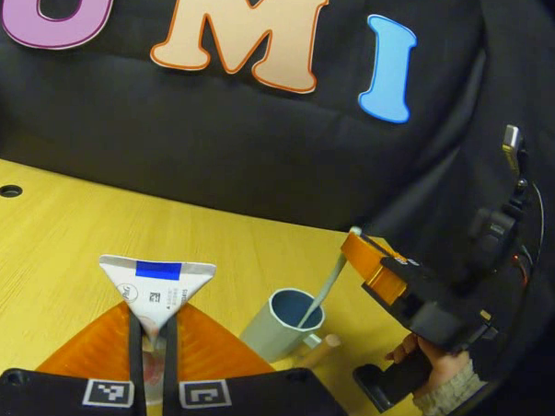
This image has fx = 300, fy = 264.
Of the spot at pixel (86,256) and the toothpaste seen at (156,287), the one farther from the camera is the spot at pixel (86,256).
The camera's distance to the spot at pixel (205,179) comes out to sixty-six centimetres.
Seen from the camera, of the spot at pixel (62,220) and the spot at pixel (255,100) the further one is the spot at pixel (255,100).
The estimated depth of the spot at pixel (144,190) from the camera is sixty-three centimetres.
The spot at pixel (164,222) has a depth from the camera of fifty-seven centimetres.
